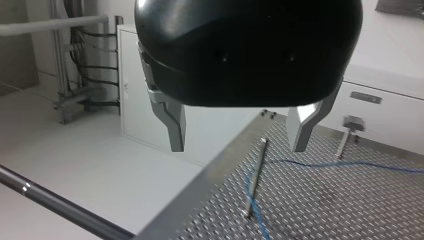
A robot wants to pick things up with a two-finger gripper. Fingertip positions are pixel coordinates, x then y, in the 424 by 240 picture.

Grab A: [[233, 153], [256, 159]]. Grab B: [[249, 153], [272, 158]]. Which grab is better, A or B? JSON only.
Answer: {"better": "B", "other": "finger_hits_object"}

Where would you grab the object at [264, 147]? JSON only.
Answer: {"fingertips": [[251, 154], [271, 157]]}

